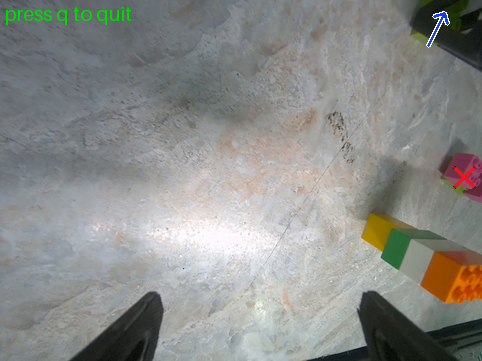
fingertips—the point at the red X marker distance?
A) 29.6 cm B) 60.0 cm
A) 29.6 cm
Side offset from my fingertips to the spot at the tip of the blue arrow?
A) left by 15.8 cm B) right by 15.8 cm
B) right by 15.8 cm
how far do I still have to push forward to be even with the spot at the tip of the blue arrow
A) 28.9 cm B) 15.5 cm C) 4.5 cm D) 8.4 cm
B) 15.5 cm
